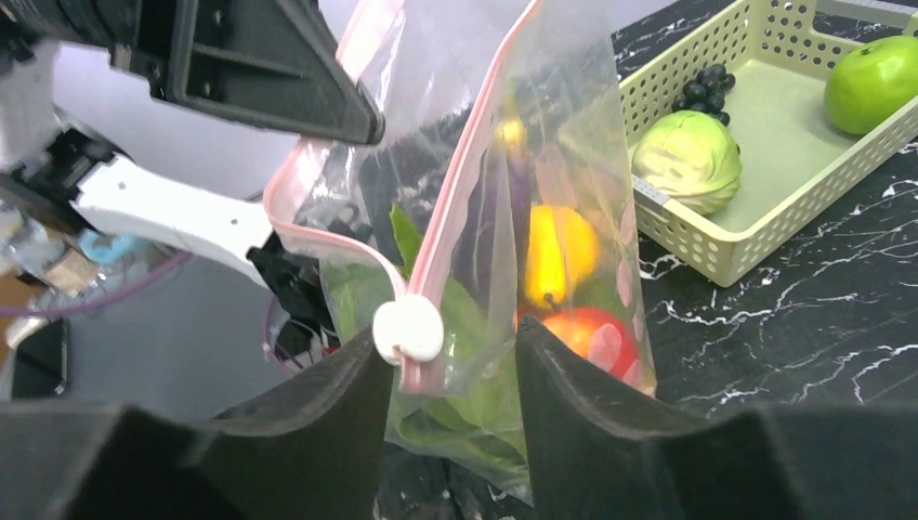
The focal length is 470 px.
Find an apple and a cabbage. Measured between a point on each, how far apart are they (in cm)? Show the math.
Apple: pixel (871, 86), depth ≈ 39.2 cm
Cabbage: pixel (686, 152), depth ≈ 38.1 cm
Gap across the image ≈ 17.3 cm
Depth gap = 39.2 - 38.1 = 1.1 cm
Straight-line distance = √(gap across the image² + depth gap²) = √(17.3² + 1.1²) = 17.3 cm
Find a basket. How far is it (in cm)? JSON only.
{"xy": [808, 161], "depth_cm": 44.4}
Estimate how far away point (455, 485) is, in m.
0.382
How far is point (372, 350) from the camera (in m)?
0.115
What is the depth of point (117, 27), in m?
0.206
